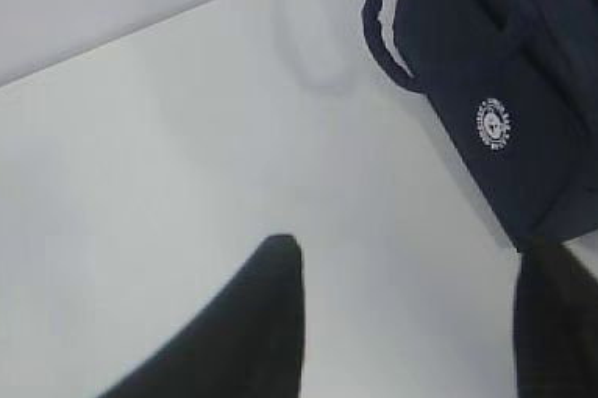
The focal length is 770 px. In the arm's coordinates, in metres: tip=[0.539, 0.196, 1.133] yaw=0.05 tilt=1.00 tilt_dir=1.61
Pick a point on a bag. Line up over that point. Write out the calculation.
Bag: pixel (576, 52)
Spot straight below the gripper: below the picture
Gap right in the picture: about 0.090 m
Gap up in the picture: about 0.204 m
Picture right, in the arm's axes = (cos(yaw), sin(yaw)) = (cos(0.05), sin(0.05)) = (0.999, 0.050)
Picture up, in the arm's axes = (-sin(yaw), cos(yaw)) = (-0.050, 0.999)
Move = gap right * picture right + gap up * picture up = 0.090 * (0.999, 0.050) + 0.204 * (-0.050, 0.999) = (0.080, 0.208) m
New position = tip + move = (0.539, 0.196) + (0.080, 0.208) = (0.619, 0.404) m
Length of the move = sqrt(0.080^2 + 0.208^2) = 0.223 m
Lined up to begin with (within 0.02 m)? 0.223 >= 0.02, so no
